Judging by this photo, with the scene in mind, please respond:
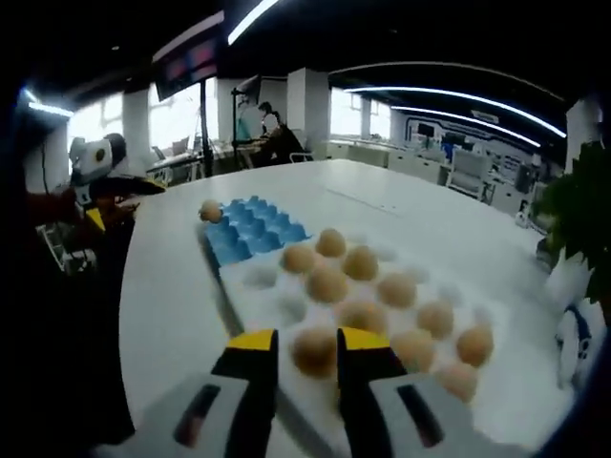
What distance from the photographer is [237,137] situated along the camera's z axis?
1.81 metres

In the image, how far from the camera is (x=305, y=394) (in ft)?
0.35

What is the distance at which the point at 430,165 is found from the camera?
2.12 metres

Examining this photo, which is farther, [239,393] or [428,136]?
[428,136]

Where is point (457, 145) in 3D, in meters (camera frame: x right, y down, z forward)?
(3.978, -2.404, 3.827)

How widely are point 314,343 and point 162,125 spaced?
194.49 inches

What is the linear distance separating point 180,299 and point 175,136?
15.455ft

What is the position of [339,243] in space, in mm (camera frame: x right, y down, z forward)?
(40, 10, 252)

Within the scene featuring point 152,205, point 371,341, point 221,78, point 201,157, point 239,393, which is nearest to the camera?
point 239,393

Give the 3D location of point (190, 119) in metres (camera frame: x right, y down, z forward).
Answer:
(-2.620, -2.586, 3.343)

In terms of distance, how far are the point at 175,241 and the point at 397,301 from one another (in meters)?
0.39

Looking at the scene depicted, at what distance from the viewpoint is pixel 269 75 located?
3862mm

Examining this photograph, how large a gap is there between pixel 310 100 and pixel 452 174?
3.43 m

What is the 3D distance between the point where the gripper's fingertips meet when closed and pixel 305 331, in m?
0.04

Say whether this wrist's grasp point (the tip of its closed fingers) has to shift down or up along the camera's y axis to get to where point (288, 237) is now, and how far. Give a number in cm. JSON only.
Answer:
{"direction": "up", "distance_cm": 5.3}

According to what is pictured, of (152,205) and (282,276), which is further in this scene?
(152,205)

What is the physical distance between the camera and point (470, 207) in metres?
0.57

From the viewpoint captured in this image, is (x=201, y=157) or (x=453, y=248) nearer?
(x=453, y=248)

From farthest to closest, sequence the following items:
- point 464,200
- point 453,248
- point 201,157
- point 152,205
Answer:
1. point 201,157
2. point 464,200
3. point 152,205
4. point 453,248

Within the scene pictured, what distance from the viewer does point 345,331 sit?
0.10m

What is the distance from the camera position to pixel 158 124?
293.4cm

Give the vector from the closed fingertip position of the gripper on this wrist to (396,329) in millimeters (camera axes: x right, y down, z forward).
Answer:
(67, 27, 23)

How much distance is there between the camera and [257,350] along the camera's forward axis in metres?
0.08

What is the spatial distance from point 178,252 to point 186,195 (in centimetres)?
39.2

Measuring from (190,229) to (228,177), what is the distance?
19.17 inches

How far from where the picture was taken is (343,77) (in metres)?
4.17

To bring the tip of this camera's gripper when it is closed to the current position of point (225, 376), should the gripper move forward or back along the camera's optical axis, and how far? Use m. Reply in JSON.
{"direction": "back", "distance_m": 0.072}
